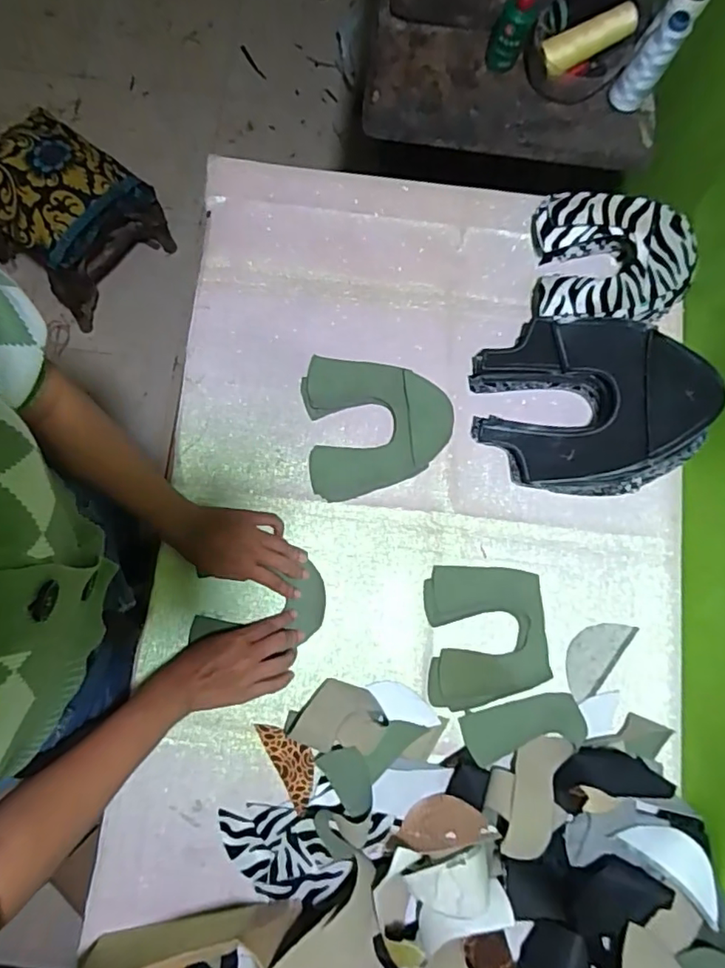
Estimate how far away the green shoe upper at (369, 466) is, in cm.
65.9
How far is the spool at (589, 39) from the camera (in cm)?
70.1
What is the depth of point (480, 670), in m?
0.61
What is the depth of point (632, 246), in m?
0.63
